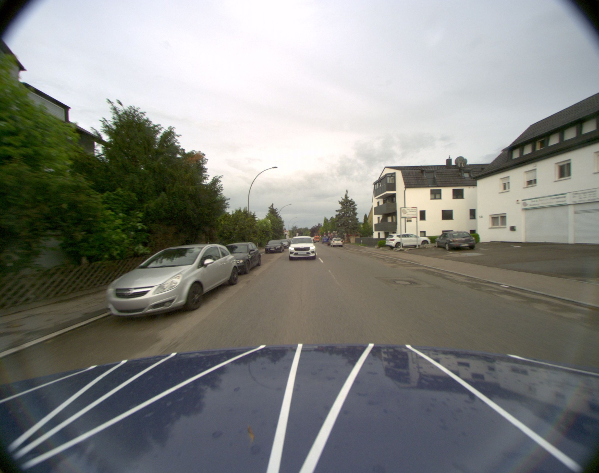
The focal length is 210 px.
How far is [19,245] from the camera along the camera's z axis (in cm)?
465

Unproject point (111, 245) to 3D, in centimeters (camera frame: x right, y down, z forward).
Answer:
(-669, 24, 742)

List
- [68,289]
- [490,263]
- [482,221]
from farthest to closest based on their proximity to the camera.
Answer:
[482,221] > [490,263] > [68,289]

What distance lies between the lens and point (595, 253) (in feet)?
35.9

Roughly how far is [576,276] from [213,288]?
39.9 feet

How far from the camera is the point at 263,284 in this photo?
771 cm

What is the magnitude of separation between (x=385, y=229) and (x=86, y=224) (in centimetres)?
3190

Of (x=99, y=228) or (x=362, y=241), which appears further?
(x=362, y=241)

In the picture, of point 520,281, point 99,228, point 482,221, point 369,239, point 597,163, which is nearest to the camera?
point 99,228

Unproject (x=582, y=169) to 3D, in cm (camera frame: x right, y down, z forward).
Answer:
(1867, -455, 1391)

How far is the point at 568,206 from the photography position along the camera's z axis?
14798 mm

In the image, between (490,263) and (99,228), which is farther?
(490,263)

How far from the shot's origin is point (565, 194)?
14881 millimetres

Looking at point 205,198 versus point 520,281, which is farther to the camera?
point 205,198

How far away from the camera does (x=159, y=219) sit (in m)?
9.07

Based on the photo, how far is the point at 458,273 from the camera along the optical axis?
30.2 feet

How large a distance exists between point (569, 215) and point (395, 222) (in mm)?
16895

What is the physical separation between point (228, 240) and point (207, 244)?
8719mm

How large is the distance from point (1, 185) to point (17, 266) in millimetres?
1952

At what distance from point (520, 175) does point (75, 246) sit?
2890 cm

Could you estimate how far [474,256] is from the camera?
13.2 m

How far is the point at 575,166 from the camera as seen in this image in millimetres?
14267

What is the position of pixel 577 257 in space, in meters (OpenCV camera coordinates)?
(13.60, 0.90, 10.33)
